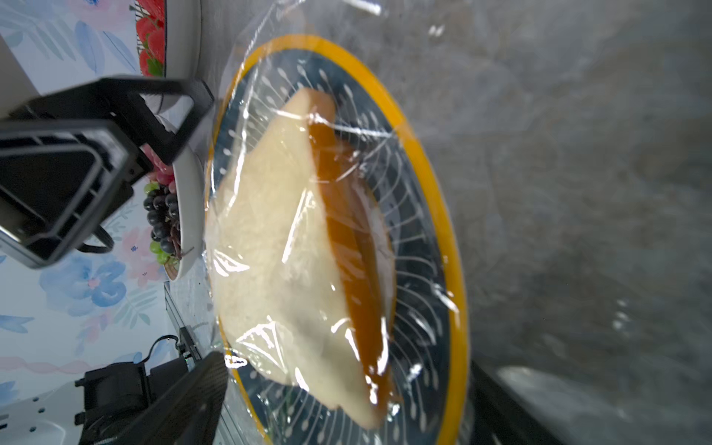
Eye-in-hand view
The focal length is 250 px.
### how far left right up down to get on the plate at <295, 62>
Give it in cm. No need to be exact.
left by 2, up by 10

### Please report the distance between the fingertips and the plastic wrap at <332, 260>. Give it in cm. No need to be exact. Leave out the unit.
4

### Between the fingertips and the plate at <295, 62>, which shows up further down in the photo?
the fingertips

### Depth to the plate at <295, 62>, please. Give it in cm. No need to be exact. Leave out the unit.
10

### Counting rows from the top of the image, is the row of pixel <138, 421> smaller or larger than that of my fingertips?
larger

